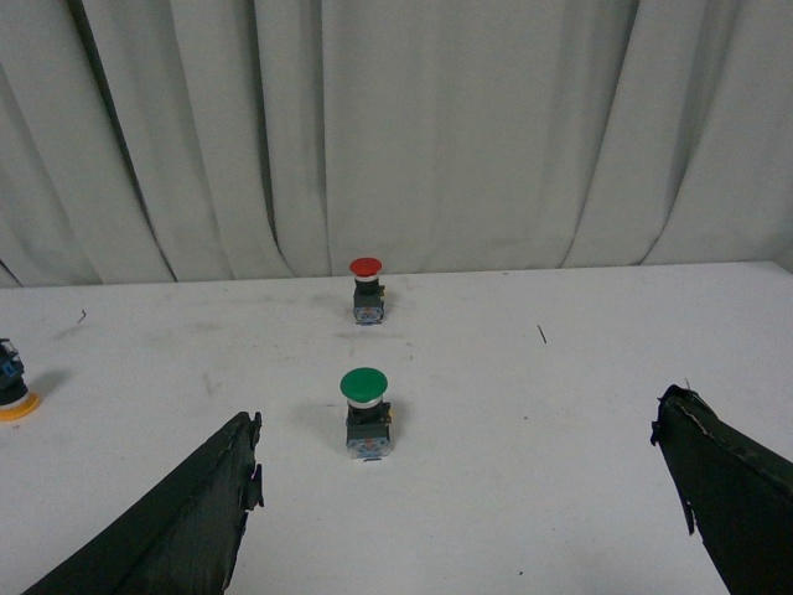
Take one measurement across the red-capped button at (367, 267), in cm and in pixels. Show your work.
Physical size ≈ 3.6 cm
Edges: (350, 267), (381, 267)
Size in pixels = 381 - 350 = 31 px
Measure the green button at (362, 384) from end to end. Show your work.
Physical size ≈ 3.7 cm
Edges: (341, 384), (387, 384)
Size in pixels = 387 - 341 = 46 px
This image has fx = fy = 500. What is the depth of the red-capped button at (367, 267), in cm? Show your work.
Depth = focal length × physical size / size in pixels = 500 × 3.6 / 31 = 58.1 cm
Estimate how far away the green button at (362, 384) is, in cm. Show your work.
Depth = focal length × physical size / size in pixels = 500 × 3.7 / 46 = 40.2 cm
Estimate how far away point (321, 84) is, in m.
0.556
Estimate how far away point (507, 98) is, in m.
0.567
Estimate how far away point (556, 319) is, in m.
0.608
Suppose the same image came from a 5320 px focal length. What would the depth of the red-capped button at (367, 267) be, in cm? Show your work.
Depth = focal length × physical size / size in pixels = 5320 × 3.6 / 31 = 617.8 cm
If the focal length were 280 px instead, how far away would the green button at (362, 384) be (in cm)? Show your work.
Depth = focal length × physical size / size in pixels = 280 × 3.7 / 46 = 22.5 cm
